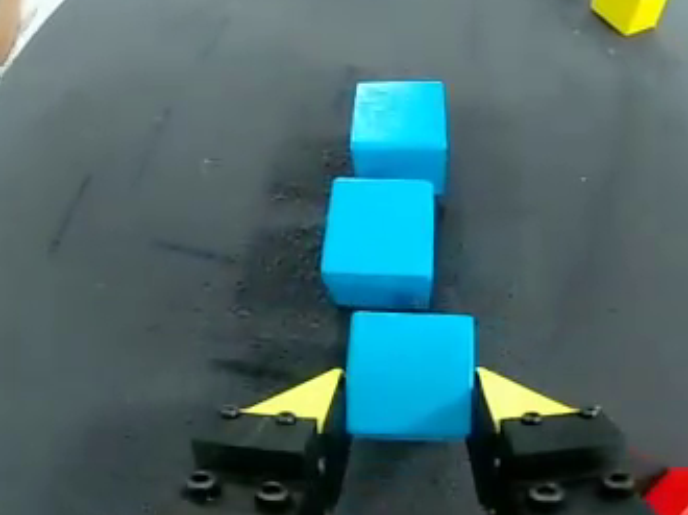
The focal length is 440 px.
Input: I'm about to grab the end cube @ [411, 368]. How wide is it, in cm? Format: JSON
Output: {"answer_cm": 3.2}
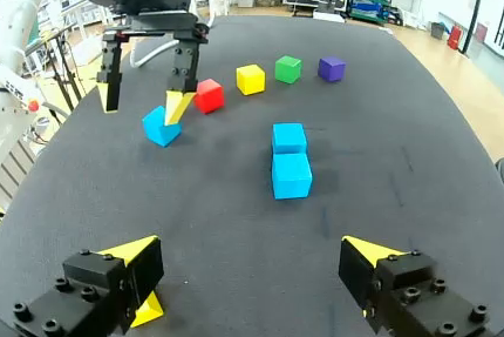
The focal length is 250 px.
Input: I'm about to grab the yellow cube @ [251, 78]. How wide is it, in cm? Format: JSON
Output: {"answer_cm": 4.1}
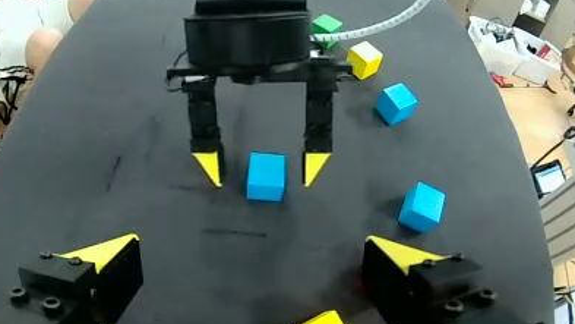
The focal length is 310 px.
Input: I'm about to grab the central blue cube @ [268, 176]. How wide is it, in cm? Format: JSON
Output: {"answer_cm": 3.2}
